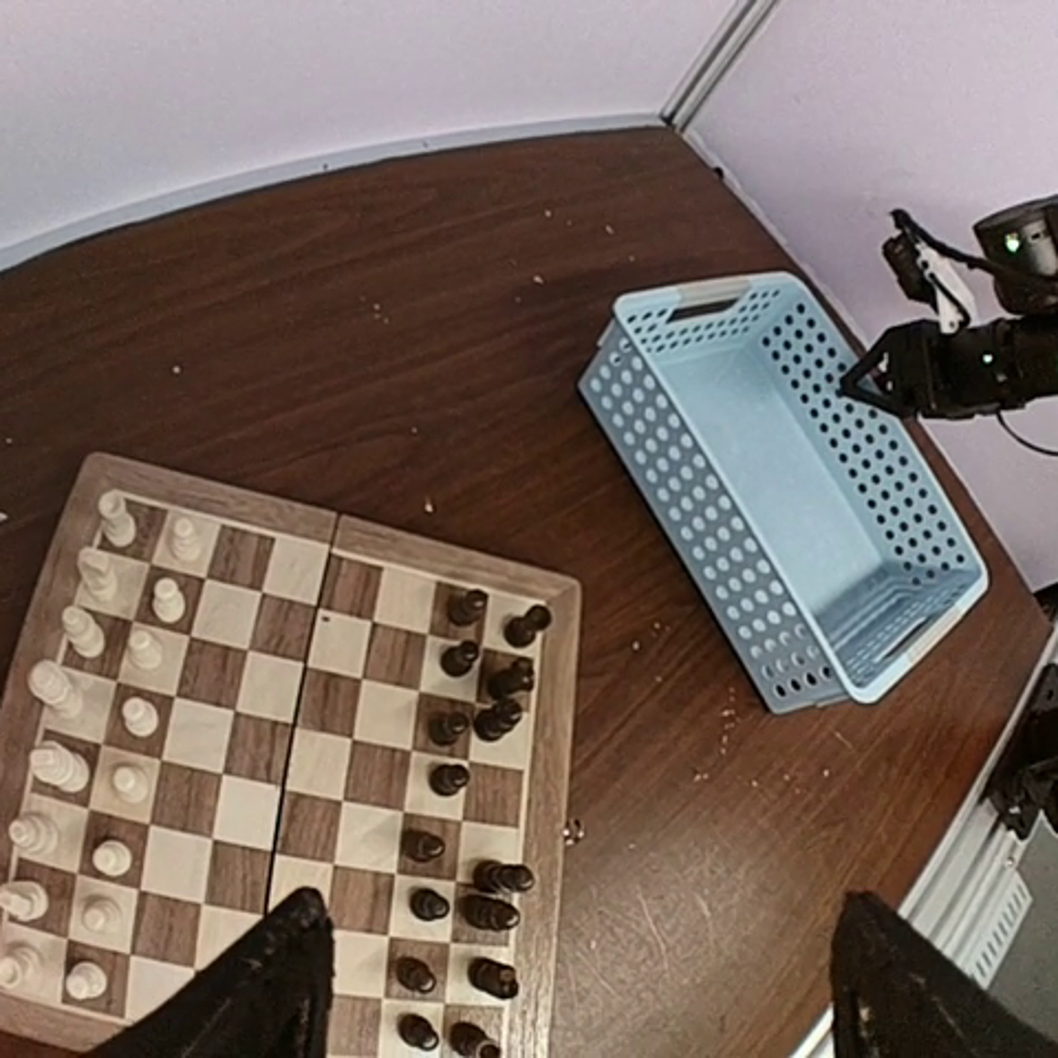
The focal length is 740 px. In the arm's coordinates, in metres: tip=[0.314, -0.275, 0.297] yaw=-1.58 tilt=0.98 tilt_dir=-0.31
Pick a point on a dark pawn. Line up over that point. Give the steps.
Dark pawn: pixel (521, 629)
Spot straight below the gripper: (353, 908)
Gap right in the image ≈ 0.071 m
Gap up in the image ≈ 0.147 m
Image right, in the arm's axes = (cos(yaw), sin(yaw)) = (cos(-1.58), sin(-1.58)) = (-0.009, -1.000)
Image up, in the arm's axes = (-sin(yaw), cos(yaw)) = (1.000, -0.009)
Move = gap right * image right + gap up * image up = 0.071 * (-0.009, -1.000) + 0.147 * (1.000, -0.009) = (0.146, -0.072) m
New position = tip + move = (0.314, -0.275) + (0.146, -0.072) = (0.460, -0.347) m
Length of the move = sqrt(0.146^2 + (-0.072)^2) = 0.163 m
Lined up before moving (within 0.02 m)? 0.163 >= 0.02, so no
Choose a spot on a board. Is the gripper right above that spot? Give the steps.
Board: pixel (300, 682)
Spot straight below the gripper: (353, 908)
Gap right in the image ≈ -0.036 m
Gap up in the image ≈ 0.105 m
Image right, in the arm's axes = (cos(yaw), sin(yaw)) = (cos(-1.58), sin(-1.58)) = (-0.009, -1.000)
Image up, in the arm's axes = (-sin(yaw), cos(yaw)) = (1.000, -0.009)
Move = gap right * image right + gap up * image up = -0.036 * (-0.009, -1.000) + 0.105 * (1.000, -0.009) = (0.105, 0.035) m
New position = tip + move = (0.314, -0.275) + (0.105, 0.035) = (0.419, -0.240) m
Length of the move = sqrt(0.105^2 + 0.035^2) = 0.111 m
Lined up (within 0.02 m)? 0.111 >= 0.02, so no
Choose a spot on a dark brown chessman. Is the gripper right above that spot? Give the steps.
Dark brown chessman: pixel (466, 607)
Spot straight below the gripper: (353, 908)
Gap right in the image ≈ 0.040 m
Gap up in the image ≈ 0.152 m
Image right, in the arm's axes = (cos(yaw), sin(yaw)) = (cos(-1.58), sin(-1.58)) = (-0.009, -1.000)
Image up, in the arm's axes = (-sin(yaw), cos(yaw)) = (1.000, -0.009)
Move = gap right * image right + gap up * image up = 0.040 * (-0.009, -1.000) + 0.152 * (1.000, -0.009) = (0.152, -0.041) m
New position = tip + move = (0.314, -0.275) + (0.152, -0.041) = (0.466, -0.316) m
Length of the move = sqrt(0.152^2 + (-0.041)^2) = 0.157 m
Lined up (within 0.02 m)? 0.157 >= 0.02, so no
